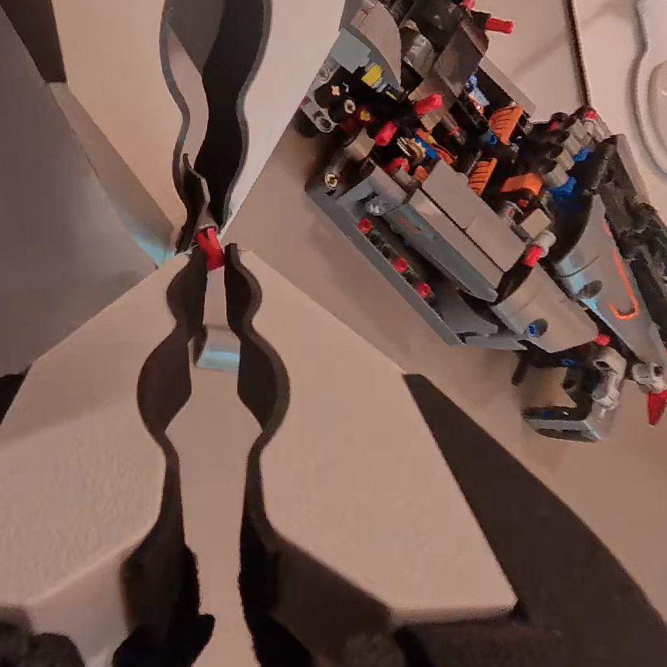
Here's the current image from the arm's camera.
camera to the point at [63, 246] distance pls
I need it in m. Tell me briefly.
From the lens, the point at [63, 246] is about 0.18 m away.

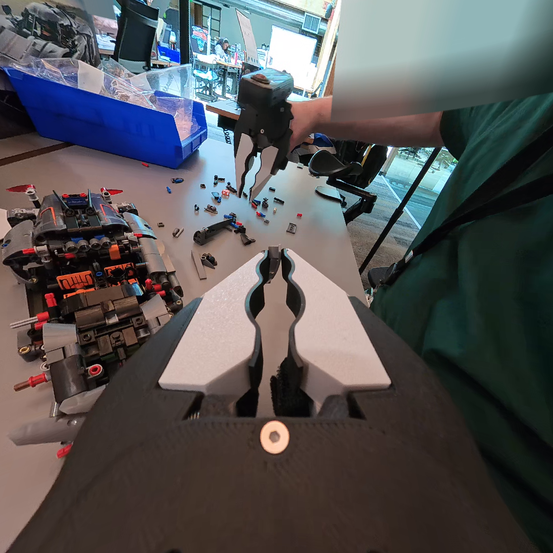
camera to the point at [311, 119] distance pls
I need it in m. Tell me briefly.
From the lens, the point at [311, 119] is about 0.40 m away.

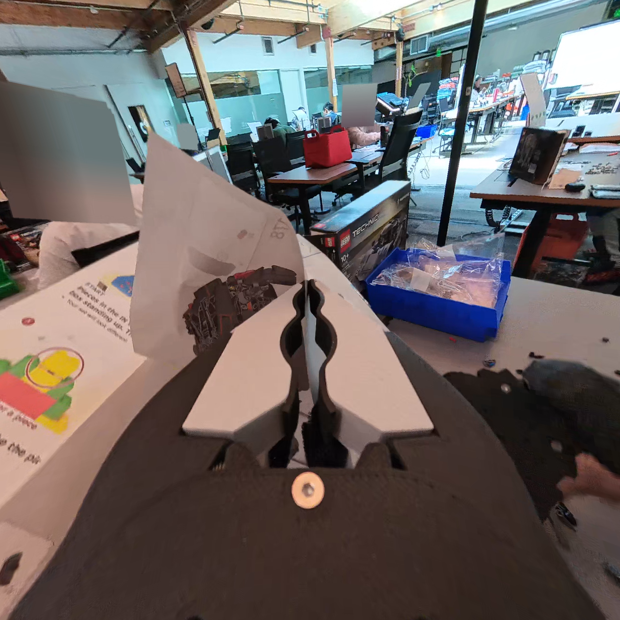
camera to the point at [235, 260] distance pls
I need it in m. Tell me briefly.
From the lens, the point at [235, 260] is about 0.13 m away.

